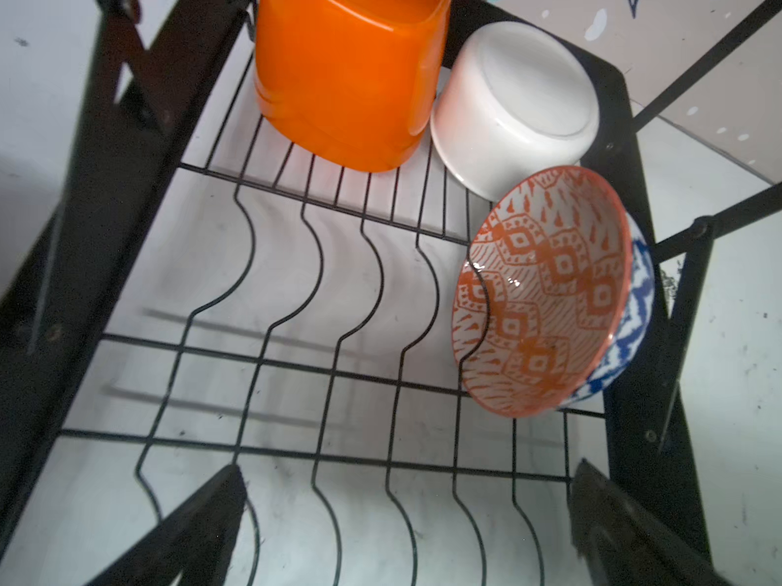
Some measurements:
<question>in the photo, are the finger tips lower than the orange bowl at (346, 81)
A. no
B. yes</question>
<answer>B.</answer>
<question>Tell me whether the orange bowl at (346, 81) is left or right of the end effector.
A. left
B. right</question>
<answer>A.</answer>
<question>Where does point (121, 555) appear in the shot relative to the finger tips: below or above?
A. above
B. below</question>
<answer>B.</answer>
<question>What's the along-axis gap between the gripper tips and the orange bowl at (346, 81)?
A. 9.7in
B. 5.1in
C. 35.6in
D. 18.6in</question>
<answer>B.</answer>
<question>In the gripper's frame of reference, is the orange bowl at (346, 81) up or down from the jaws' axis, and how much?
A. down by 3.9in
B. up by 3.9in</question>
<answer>B.</answer>
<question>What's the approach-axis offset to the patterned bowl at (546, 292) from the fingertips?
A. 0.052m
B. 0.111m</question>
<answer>B.</answer>
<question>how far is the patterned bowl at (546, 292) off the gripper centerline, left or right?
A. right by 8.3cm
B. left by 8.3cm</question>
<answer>A.</answer>
